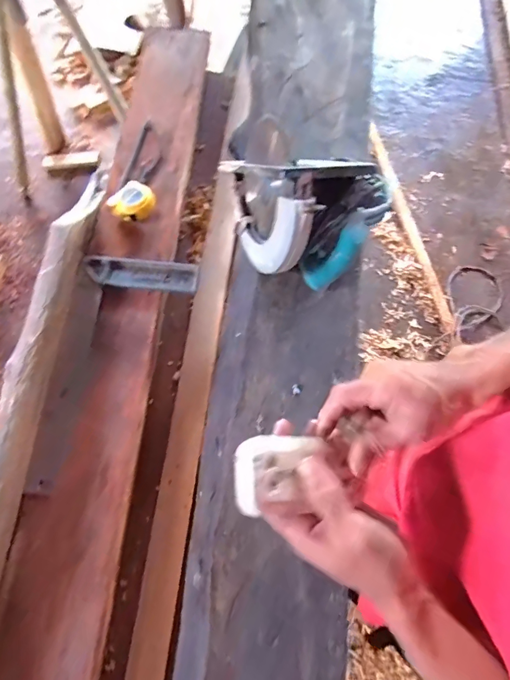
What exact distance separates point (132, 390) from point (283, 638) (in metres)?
0.359

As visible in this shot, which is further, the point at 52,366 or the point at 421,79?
the point at 421,79

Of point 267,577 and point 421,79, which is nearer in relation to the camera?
point 267,577

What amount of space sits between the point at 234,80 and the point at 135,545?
0.891m

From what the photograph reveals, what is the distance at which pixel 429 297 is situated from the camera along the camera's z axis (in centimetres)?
149.2

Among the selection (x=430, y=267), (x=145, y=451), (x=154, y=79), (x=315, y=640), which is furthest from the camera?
(x=430, y=267)

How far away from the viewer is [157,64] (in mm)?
773

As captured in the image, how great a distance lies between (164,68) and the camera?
778 mm

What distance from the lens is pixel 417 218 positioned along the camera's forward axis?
1634 millimetres

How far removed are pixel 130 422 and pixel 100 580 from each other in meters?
0.195

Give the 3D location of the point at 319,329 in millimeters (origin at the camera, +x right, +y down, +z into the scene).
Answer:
(96, -16, 602)

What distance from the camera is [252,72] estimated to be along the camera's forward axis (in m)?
0.784

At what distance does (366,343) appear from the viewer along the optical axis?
1437 mm

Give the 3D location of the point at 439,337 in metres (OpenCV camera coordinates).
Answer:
(0.657, -0.010, 1.445)

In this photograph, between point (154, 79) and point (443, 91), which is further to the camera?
point (443, 91)

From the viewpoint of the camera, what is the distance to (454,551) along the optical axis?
38.9 centimetres

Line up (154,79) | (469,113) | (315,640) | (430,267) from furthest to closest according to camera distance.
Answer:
(469,113)
(430,267)
(154,79)
(315,640)

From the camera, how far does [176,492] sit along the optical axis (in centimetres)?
59.4

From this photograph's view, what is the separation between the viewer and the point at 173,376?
0.644 meters

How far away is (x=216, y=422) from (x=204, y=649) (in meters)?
0.266

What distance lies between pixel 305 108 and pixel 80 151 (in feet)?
4.378

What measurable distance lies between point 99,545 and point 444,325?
1330mm

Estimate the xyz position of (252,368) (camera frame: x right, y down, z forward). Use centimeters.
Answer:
(-0.4, 4.1, 58.4)
